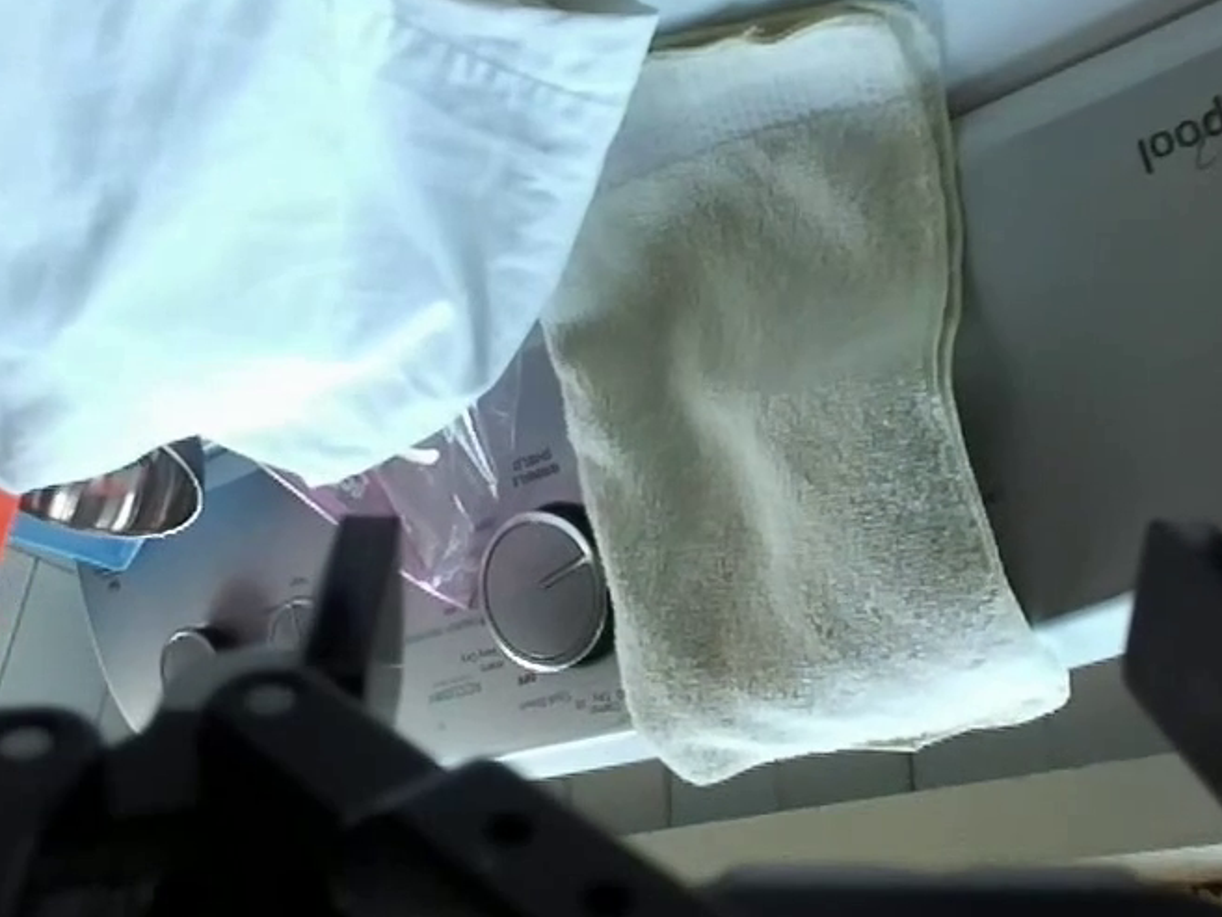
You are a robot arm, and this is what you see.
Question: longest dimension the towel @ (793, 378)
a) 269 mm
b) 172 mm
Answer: a

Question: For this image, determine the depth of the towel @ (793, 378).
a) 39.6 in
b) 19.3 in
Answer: b

